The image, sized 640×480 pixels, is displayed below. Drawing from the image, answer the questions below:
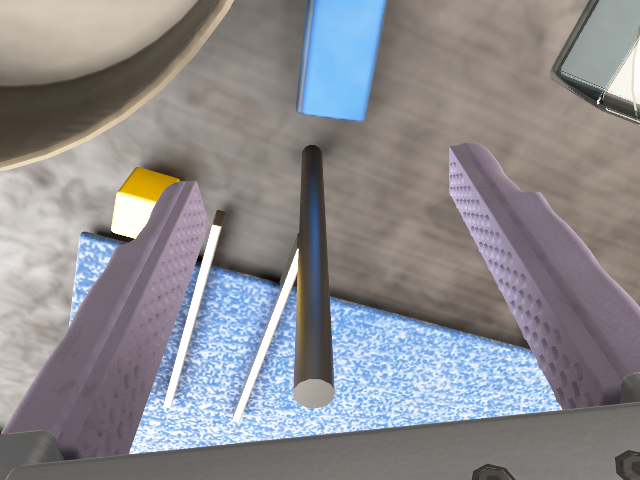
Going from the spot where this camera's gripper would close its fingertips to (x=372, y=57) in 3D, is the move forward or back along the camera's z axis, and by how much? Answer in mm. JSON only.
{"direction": "forward", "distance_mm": 151}

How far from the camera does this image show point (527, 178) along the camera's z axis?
16.16 inches

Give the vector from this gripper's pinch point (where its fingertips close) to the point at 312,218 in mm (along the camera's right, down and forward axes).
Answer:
(-6, 5, 125)

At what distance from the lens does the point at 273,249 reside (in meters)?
0.44

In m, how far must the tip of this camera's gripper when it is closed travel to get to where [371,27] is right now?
0.18

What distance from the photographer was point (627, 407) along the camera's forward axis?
60mm

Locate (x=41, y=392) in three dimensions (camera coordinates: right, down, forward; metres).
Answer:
(-0.049, 0.027, 0.090)

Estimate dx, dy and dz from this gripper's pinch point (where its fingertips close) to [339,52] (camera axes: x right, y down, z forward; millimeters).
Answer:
(11, -99, 149)

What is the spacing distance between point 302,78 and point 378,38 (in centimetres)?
5.6

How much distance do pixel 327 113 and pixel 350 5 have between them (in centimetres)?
6.7

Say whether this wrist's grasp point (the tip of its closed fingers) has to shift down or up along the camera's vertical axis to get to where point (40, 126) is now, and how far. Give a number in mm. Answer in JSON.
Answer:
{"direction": "up", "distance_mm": 49}

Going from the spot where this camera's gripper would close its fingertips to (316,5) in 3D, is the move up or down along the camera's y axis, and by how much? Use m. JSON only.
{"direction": "up", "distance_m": 0.122}

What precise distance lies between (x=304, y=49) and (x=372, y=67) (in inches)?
1.84

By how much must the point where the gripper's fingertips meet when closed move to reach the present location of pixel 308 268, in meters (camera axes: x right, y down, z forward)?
(-0.007, 0.032, 0.082)

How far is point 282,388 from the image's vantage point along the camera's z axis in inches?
20.11

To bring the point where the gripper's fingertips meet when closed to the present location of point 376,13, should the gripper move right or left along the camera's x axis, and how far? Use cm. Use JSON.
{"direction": "right", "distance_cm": 3.2}

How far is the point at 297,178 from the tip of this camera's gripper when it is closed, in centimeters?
24.3

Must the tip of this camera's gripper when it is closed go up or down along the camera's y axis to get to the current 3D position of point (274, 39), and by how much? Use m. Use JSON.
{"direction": "up", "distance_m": 0.121}

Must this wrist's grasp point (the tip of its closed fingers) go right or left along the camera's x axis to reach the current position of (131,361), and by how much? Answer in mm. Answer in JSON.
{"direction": "left", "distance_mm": 39}

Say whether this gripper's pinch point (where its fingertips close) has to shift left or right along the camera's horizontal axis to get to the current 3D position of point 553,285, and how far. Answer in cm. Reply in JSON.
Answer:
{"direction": "right", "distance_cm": 4.3}
